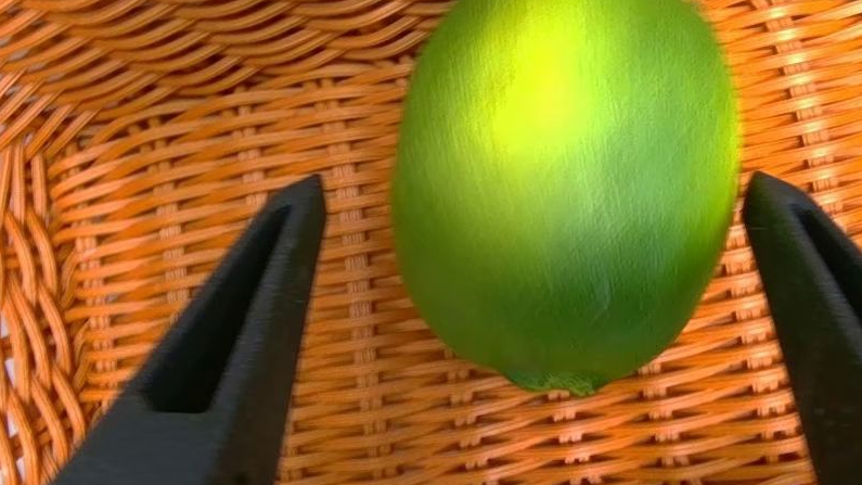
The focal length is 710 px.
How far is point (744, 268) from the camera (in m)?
0.175
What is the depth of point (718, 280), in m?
0.175
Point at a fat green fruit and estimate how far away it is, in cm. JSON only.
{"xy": [568, 166], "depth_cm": 12.1}
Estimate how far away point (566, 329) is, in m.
0.129
